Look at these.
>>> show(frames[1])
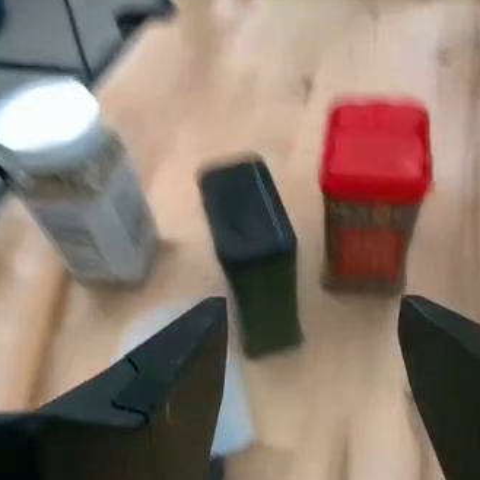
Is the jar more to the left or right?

left

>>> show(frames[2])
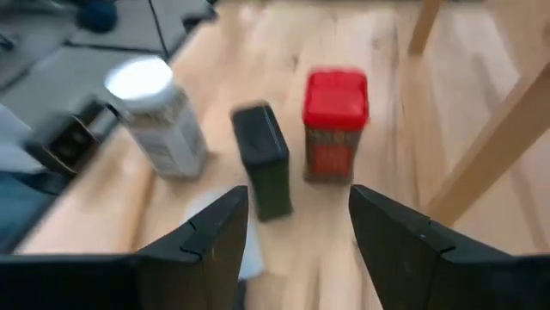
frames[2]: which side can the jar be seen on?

left

